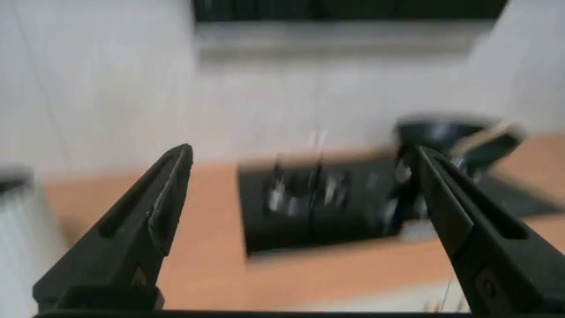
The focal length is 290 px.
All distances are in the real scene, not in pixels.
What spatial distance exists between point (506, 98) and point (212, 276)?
1188 millimetres

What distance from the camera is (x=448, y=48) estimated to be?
931 millimetres

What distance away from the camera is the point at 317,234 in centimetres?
59.5

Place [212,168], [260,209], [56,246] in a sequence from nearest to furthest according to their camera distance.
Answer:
[56,246] < [260,209] < [212,168]

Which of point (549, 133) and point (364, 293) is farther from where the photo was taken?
point (549, 133)

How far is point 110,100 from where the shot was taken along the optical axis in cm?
80.2

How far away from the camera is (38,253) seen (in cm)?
39.5

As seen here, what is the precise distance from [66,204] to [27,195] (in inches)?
14.95

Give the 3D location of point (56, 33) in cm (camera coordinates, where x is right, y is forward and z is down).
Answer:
(-56.1, 71.8, -31.2)

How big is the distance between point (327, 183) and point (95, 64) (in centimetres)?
69.4

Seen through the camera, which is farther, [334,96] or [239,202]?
[334,96]

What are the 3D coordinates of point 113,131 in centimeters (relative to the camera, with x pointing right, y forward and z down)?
(-48.6, 83.7, -7.8)

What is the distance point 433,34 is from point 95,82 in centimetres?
99.7

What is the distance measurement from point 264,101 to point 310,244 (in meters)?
0.481

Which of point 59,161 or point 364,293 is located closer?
point 364,293

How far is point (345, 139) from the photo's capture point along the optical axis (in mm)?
1000

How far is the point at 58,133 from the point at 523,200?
1.257 m

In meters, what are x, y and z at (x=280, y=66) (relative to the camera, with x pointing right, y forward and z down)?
(0.000, 0.853, -0.270)

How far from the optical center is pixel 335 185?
766 mm

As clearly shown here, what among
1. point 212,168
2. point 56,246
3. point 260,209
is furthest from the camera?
point 212,168

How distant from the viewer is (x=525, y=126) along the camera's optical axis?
44.14 inches

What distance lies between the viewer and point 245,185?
30.27 inches

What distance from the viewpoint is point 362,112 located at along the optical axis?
969 millimetres
